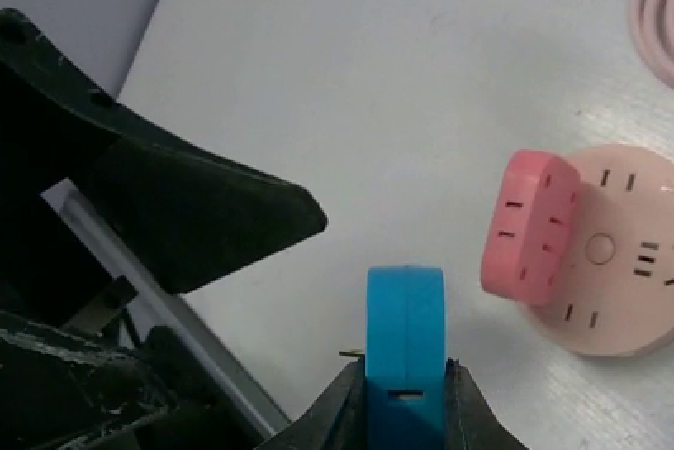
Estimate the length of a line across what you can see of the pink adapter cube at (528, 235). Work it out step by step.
Real size ≈ 6.1 cm
Edges: (512, 298), (550, 154)
Apparent size = √((550 − 512)² + (298 − 154)²) = 149 px
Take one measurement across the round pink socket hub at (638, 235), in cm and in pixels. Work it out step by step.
Real size ≈ 9.3 cm
Edges: (606, 355), (659, 157)
Apparent size = √((659 − 606)² + (355 − 157)²) = 205 px
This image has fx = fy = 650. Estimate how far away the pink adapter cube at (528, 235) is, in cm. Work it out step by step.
Distance = focal length × real size / apparent size = 650 × 6.1 / 149 = 26.6 cm
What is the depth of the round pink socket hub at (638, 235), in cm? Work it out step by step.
Distance = focal length × real size / apparent size = 650 × 9.3 / 205 = 29.5 cm
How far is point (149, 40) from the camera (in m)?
0.57
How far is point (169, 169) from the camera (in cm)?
18.9
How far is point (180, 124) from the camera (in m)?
0.54
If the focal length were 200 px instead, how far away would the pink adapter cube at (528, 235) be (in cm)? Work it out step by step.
Distance = focal length × real size / apparent size = 200 × 6.1 / 149 = 8.2 cm
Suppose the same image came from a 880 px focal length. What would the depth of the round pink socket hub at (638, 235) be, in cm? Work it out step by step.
Distance = focal length × real size / apparent size = 880 × 9.3 / 205 = 39.9 cm
